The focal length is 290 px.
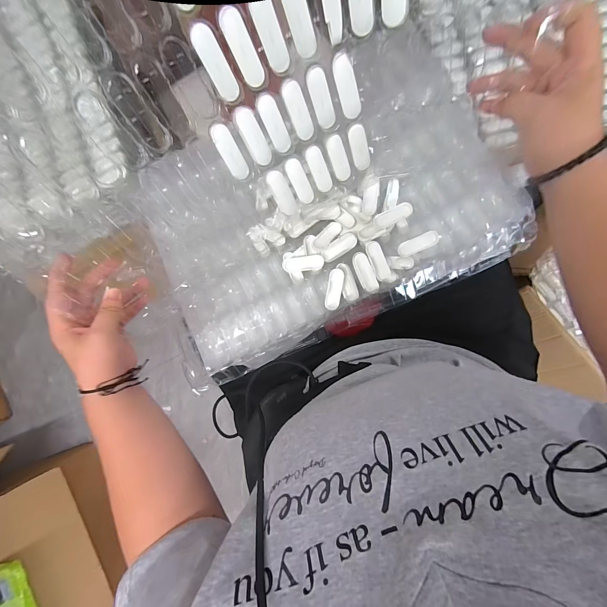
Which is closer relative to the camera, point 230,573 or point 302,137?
point 230,573

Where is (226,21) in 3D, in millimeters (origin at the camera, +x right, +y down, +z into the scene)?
(-74, -269, 277)

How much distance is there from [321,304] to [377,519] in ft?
1.086

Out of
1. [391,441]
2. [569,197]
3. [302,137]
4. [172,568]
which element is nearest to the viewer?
[391,441]

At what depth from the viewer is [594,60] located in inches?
9.56

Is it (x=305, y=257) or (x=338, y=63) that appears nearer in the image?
(x=338, y=63)

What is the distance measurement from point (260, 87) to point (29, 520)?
4.806 ft

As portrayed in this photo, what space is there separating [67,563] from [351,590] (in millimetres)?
1526

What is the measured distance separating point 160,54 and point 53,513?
1.479 metres

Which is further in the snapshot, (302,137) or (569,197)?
(302,137)

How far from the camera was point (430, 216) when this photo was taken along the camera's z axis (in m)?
0.493

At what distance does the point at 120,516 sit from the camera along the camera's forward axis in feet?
1.020

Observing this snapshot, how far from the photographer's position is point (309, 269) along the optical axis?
1.610ft

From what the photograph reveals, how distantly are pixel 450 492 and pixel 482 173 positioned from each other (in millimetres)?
482

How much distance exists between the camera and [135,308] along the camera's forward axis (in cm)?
37.5

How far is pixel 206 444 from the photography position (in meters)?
1.140

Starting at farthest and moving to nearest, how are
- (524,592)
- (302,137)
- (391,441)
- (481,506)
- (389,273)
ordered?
(389,273)
(302,137)
(391,441)
(481,506)
(524,592)

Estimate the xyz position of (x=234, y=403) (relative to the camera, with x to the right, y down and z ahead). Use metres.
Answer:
(-0.134, 0.194, 0.562)

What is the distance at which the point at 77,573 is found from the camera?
3.665 feet

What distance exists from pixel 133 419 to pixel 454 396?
1.116 ft

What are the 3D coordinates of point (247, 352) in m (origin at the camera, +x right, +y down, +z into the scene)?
(-0.092, 0.079, 0.474)

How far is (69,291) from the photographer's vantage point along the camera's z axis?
317 millimetres

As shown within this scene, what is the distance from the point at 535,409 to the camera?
0.728 ft
